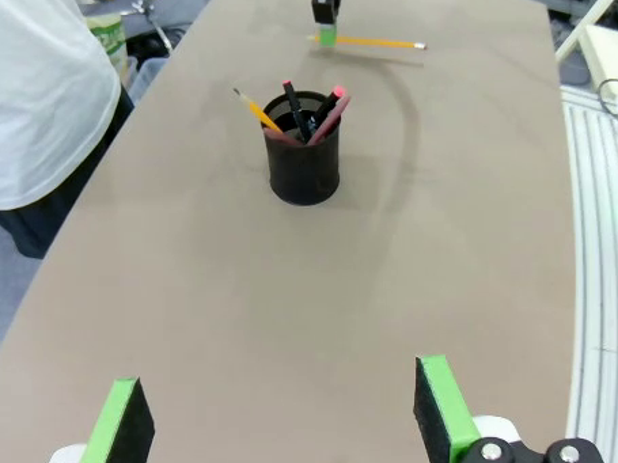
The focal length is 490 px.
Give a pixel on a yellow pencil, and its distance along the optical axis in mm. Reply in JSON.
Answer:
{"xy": [374, 42], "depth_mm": 710}

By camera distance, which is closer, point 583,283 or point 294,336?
point 294,336

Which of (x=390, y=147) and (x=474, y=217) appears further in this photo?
(x=390, y=147)

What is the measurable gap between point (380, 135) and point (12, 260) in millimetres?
1585

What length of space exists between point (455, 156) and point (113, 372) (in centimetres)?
46.9

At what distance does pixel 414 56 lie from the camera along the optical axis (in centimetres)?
70.3

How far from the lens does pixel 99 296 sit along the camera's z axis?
0.505m

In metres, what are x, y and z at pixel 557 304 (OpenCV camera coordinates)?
(0.271, 0.078, 0.486)

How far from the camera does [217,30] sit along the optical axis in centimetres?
75.3

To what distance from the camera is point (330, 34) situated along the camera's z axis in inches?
26.80

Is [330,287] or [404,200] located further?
[404,200]

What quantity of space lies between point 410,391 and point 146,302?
0.287m

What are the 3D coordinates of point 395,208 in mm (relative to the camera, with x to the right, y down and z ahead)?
(99, -26, 557)

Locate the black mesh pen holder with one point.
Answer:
(302, 163)

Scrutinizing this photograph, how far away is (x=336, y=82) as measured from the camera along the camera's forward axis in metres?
0.674

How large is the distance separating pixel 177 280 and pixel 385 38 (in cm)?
48.9

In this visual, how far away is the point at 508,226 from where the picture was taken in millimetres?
540

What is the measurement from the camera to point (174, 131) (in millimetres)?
634

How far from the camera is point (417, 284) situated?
505mm
